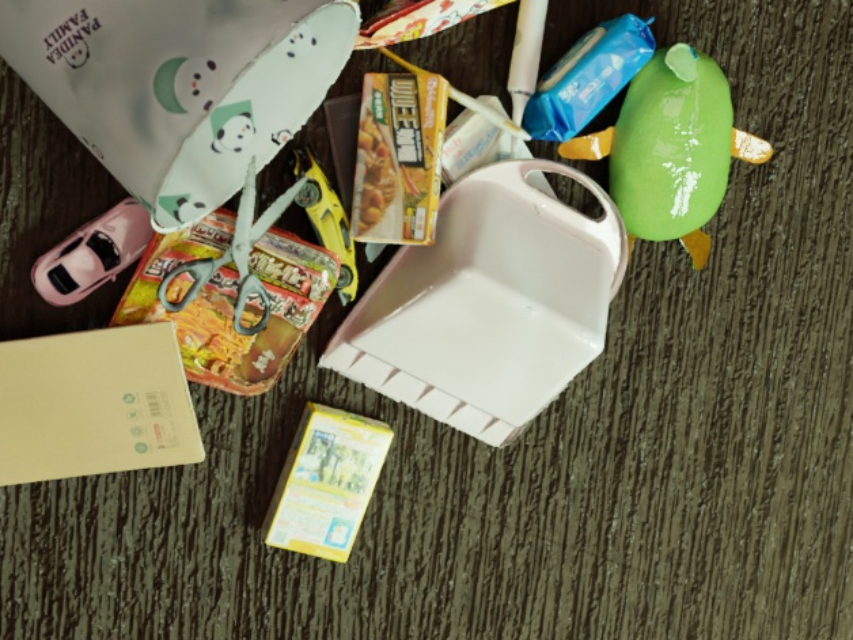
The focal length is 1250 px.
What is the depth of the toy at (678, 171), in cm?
121.3
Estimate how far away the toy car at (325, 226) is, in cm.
114.6
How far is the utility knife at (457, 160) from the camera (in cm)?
117.5
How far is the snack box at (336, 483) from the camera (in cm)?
120.9
